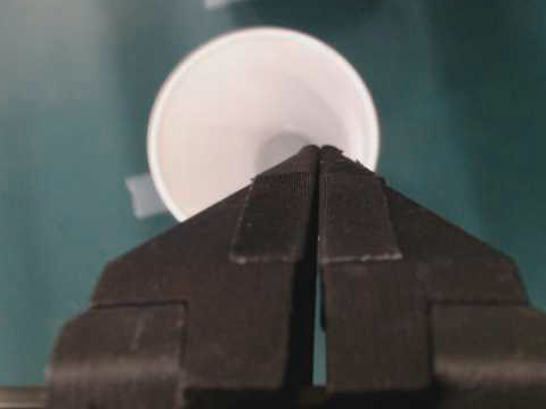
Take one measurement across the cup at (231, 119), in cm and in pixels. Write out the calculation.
Actual size ≈ 7.7 cm
Endpoints: (147, 142), (364, 85)
Apparent size = √((364 − 147)² + (142 − 85)²) = 224 px
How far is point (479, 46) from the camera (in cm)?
33.3
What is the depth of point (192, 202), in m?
0.274
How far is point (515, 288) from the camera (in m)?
0.082
